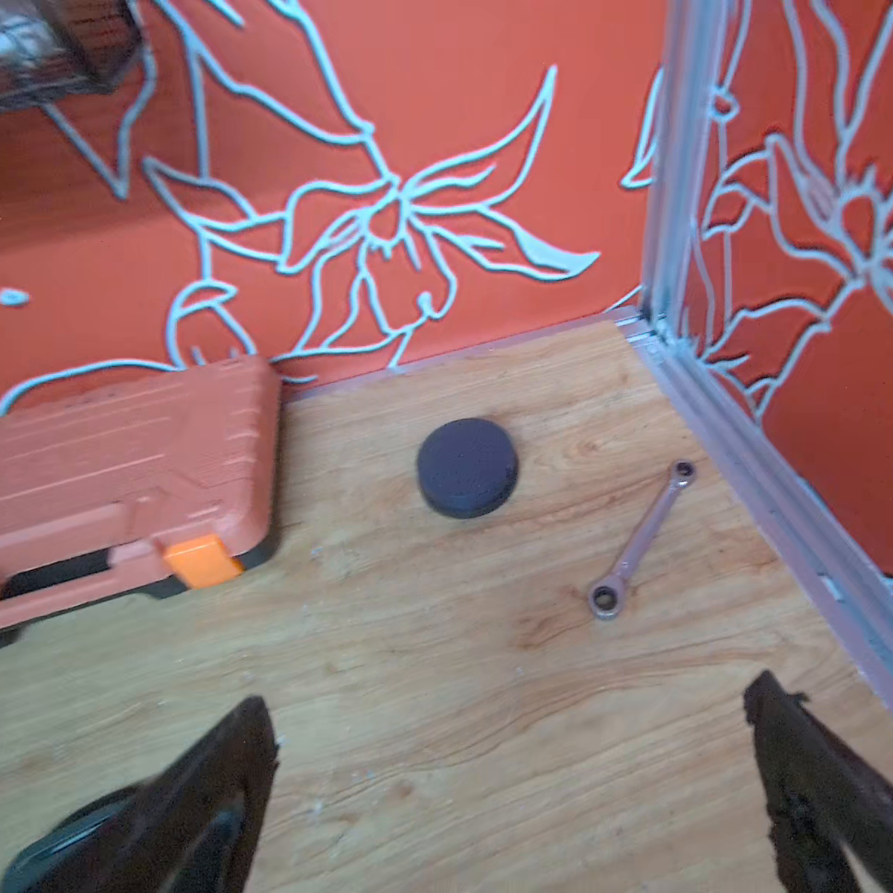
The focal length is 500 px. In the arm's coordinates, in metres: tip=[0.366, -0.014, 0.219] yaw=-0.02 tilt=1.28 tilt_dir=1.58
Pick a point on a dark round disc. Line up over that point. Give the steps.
Dark round disc: at (466, 463)
Spot straight below the gripper: (562, 888)
Offset right in the image ≈ -0.060 m
Offset up in the image ≈ 0.238 m
Image right, in the arm's axes = (cos(yaw), sin(yaw)) = (cos(-0.02), sin(-0.02)) = (1.000, -0.020)
Image up, in the arm's axes = (-sin(yaw), cos(yaw)) = (0.020, 1.000)
Move = offset right * image right + offset up * image up = -0.060 * (1.000, -0.020) + 0.238 * (0.020, 1.000) = (-0.055, 0.239) m
Goal = tip + move = (0.366, -0.014) + (-0.055, 0.239) = (0.311, 0.225) m
Distance to move = sqrt((-0.055)^2 + 0.239^2) = 0.245 m
Lined up before moving (within 0.02 m)? 0.245 >= 0.02, so no
